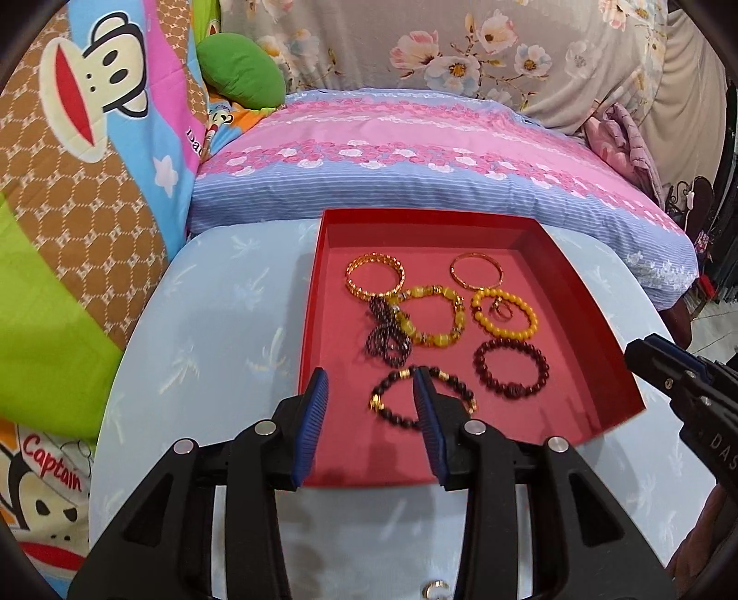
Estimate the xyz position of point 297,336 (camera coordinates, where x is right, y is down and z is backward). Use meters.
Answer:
(-0.059, 0.030, -0.226)

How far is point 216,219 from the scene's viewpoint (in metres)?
0.371

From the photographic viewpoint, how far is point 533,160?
48.9 centimetres

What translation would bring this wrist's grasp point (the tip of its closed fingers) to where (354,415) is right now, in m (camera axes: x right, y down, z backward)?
(-0.010, 0.044, -0.052)

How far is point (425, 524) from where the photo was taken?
0.434 feet

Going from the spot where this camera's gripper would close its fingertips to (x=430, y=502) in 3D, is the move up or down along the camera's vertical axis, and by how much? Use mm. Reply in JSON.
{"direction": "down", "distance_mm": 93}

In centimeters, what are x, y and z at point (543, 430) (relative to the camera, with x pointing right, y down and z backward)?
(13.2, 9.9, -16.8)

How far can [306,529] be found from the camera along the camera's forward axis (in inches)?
5.06

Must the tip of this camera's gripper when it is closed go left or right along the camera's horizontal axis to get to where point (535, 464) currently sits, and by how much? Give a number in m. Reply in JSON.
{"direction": "right", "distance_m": 0.049}

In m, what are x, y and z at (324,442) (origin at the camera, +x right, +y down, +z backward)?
(-0.029, 0.094, -0.168)

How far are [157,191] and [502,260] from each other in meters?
0.419

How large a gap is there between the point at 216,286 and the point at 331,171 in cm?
21.7

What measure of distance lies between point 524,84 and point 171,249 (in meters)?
1.279

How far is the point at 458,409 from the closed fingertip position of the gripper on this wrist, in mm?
53

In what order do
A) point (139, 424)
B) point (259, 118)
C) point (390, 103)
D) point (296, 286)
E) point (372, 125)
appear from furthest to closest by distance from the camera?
1. point (390, 103)
2. point (259, 118)
3. point (372, 125)
4. point (296, 286)
5. point (139, 424)

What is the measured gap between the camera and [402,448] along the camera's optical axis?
16.7 cm

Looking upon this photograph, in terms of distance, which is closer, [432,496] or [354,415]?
[432,496]

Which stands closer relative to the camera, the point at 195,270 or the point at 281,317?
the point at 281,317

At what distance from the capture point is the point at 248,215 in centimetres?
37.1

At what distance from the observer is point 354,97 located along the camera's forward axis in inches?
30.54

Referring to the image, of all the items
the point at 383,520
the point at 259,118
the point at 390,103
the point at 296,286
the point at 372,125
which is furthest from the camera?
the point at 390,103

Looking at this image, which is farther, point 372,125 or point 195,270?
point 372,125

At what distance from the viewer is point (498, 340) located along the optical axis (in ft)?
0.717

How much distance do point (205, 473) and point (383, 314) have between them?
180mm

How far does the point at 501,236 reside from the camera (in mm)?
295

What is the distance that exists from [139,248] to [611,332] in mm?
461

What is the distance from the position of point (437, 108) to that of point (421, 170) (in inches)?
23.24
